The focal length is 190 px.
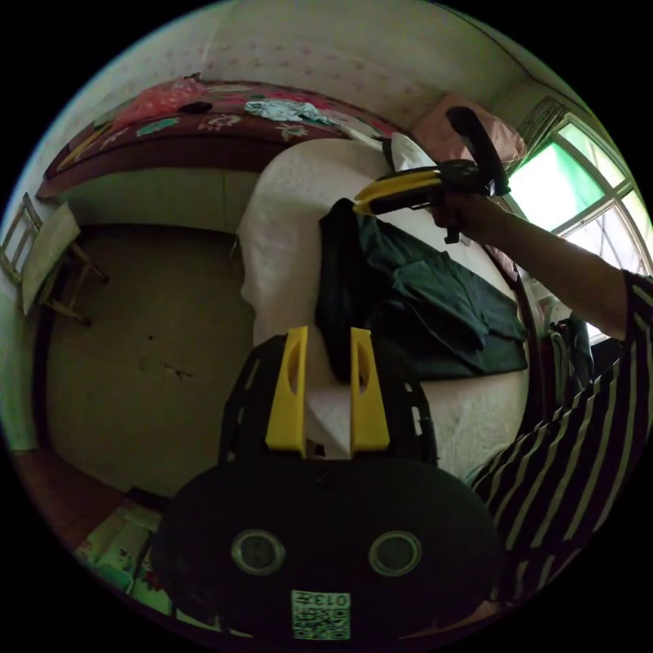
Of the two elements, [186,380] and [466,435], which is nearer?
[466,435]

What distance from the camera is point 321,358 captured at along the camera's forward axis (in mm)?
207

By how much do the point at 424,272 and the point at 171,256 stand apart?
52.08 inches

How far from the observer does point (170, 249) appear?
882 mm

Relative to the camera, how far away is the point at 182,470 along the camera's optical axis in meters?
0.627

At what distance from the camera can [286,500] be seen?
0.040 metres

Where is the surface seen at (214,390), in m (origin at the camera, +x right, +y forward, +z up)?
(-0.567, 0.823, -0.293)

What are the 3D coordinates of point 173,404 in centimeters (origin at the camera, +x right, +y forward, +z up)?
(-77.1, 72.1, -36.1)

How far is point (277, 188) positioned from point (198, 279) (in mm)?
951

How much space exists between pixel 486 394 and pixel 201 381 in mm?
1108

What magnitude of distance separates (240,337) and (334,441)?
0.898 metres

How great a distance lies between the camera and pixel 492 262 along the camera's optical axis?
59.4cm

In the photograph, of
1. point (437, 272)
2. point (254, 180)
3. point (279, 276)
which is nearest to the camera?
point (279, 276)

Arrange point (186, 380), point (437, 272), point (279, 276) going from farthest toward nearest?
point (186, 380)
point (437, 272)
point (279, 276)

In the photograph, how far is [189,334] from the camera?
2.773ft

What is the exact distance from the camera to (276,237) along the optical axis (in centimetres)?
22.7

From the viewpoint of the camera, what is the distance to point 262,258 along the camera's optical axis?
21.2 centimetres

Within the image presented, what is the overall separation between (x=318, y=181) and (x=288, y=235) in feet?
0.555

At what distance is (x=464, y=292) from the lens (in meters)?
0.352

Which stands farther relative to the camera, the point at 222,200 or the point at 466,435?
the point at 222,200

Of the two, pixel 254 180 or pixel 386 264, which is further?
pixel 254 180

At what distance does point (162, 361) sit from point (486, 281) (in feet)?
4.618

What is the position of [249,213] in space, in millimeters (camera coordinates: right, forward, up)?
(-111, 224, 164)
